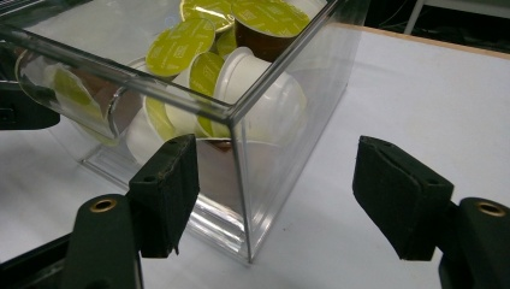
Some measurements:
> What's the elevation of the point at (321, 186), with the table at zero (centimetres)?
0.0 cm
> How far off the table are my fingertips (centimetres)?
6.8 cm
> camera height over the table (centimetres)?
15.7 cm
